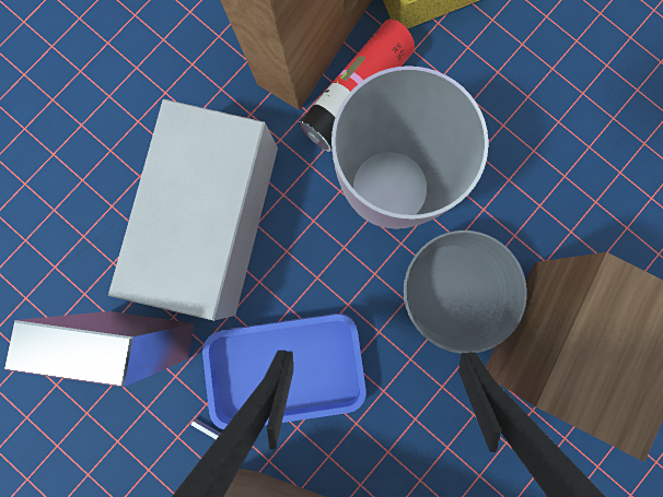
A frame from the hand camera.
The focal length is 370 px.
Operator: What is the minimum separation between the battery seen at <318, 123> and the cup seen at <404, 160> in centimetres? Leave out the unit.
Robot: 1.2
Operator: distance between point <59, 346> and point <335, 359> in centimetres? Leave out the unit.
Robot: 11.5
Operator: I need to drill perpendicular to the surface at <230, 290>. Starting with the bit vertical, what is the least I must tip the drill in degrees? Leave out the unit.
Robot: 90
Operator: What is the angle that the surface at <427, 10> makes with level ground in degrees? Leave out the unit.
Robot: 90
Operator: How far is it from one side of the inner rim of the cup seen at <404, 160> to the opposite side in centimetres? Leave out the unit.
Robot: 5.5
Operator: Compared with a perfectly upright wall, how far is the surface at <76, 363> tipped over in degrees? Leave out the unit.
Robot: 90
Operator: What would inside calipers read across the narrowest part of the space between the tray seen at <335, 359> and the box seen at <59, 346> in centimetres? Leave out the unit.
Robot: 1.0
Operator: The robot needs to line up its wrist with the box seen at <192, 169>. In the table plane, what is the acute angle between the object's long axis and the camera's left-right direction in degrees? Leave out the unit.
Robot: 77
